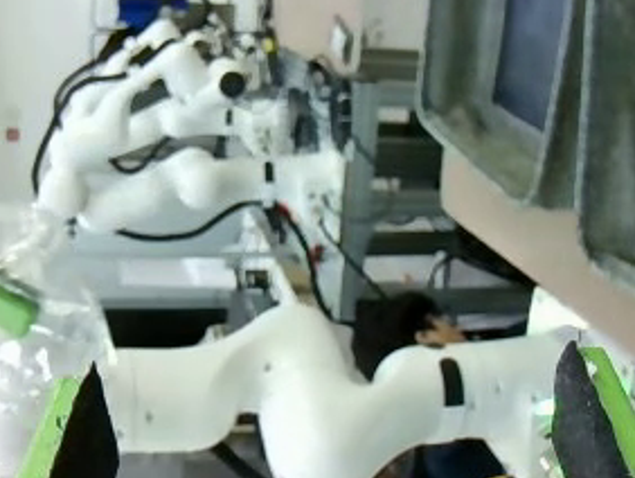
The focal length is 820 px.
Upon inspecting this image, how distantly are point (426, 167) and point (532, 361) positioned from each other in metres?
1.280

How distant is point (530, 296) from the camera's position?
7.698ft

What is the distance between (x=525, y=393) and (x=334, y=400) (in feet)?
0.752

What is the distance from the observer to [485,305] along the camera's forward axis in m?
2.370

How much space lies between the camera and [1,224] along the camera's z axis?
14.95 inches

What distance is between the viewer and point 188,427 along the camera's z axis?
0.850 meters

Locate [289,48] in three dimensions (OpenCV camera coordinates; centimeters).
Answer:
(-7.8, -53.4, 227.1)

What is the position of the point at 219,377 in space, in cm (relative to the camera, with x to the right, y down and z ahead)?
(-10.4, 14.9, 87.0)

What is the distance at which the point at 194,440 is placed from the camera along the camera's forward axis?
85.9 centimetres

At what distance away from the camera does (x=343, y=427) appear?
829mm

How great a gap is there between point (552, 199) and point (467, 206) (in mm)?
311

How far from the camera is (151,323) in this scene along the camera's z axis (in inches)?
187.63

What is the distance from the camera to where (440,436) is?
0.908m

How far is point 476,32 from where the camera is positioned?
0.876 metres

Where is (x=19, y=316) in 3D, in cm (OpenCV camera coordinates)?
(-14.0, 3.8, 37.0)
